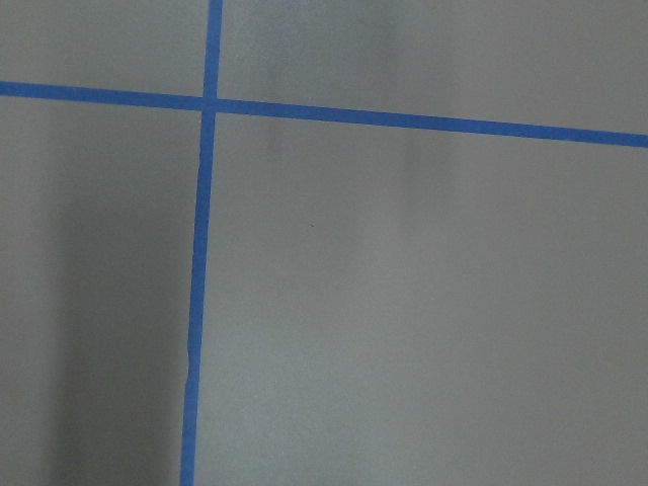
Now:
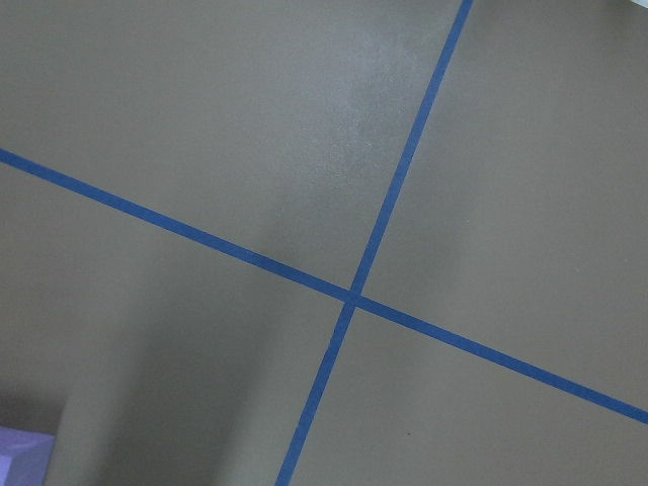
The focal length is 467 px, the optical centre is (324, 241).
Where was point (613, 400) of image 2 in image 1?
[525, 127]
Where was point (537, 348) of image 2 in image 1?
[430, 96]
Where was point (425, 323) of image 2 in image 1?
[299, 107]
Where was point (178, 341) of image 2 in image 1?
[37, 208]
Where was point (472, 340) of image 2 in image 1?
[355, 109]
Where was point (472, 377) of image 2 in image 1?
[365, 148]
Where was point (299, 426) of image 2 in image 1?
[196, 253]
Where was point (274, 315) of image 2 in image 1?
[130, 149]
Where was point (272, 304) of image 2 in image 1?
[123, 138]
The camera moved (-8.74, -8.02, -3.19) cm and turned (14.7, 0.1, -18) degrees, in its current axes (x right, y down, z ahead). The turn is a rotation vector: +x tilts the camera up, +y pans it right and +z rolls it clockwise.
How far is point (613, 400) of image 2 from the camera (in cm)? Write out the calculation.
In image 1: (525, 127)
Lens distortion: small
With the camera's turn undone = (525, 127) rotated by (-14.7, -0.1, 18) degrees = (528, 313)
Shift in y = 313 - 400 = -87 px
Pixels from centre = 313 - 241 = 72 px
Depth = (focal length × move down - pixels from centre × move ahead) / shift = (467 × (-8.02) - 72 × (-3.19)) / (-87) = (-3745.34 - (-229.68)) / (-87) = -3515.66 / (-87) = 40.4 cm
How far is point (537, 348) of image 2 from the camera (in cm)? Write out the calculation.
In image 1: (430, 96)
Lens distortion: small
With the camera's turn undone = (430, 96) rotated by (-14.7, -0.1, 18) degrees = (445, 256)
Shift in x = 445 - 537 = -92 px
Pixels from centre = 445 - 324 = 121 px
Depth = (focal length × move right - pixels from centre × move ahead) / shift = (467 × (-8.74) - 121 × (-3.19)) / (-92) = (-4081.58 - (-385.99)) / (-92) = -3695.59 / (-92) = 40.2 cm
